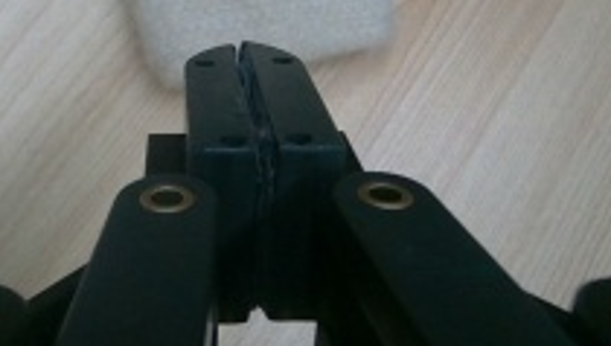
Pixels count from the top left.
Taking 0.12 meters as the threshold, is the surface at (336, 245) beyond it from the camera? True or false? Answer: false
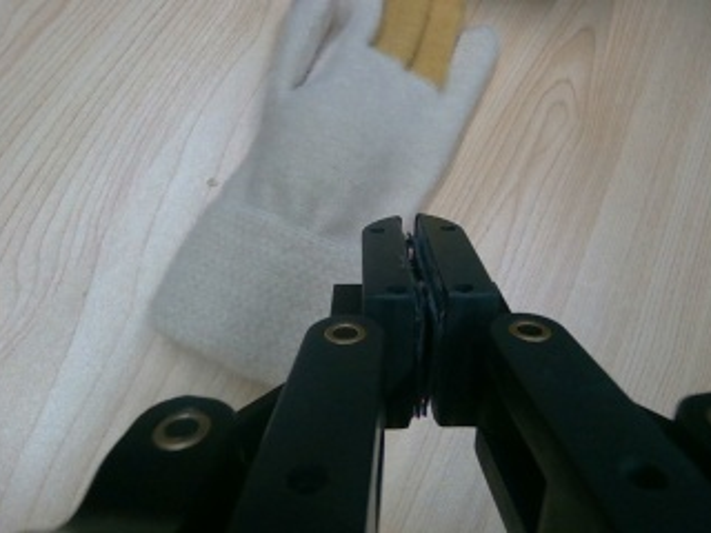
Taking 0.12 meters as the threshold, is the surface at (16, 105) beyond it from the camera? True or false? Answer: true
